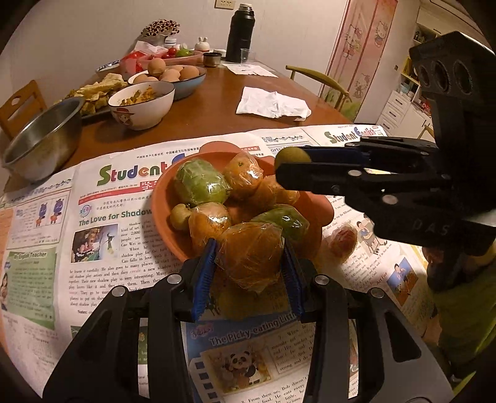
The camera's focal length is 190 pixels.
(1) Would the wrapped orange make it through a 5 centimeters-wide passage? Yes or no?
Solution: yes
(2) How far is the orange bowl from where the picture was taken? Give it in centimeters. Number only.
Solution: 16.1
